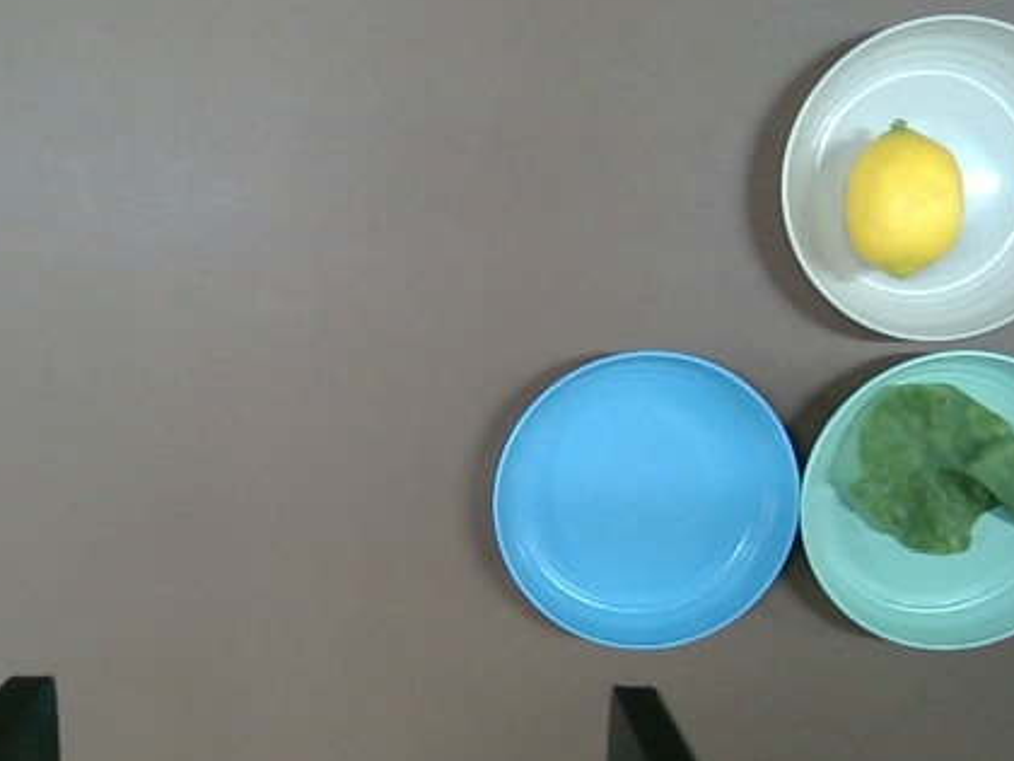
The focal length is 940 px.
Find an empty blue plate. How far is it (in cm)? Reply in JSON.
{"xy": [645, 498], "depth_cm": 62.0}
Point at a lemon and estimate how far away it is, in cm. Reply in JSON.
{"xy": [904, 204], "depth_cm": 53.8}
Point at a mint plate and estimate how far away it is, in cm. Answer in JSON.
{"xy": [966, 600], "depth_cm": 62.1}
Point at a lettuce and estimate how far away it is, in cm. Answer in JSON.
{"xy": [945, 469], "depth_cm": 61.0}
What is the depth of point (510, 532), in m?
0.616
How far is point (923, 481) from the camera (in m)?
0.611
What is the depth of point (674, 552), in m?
0.623
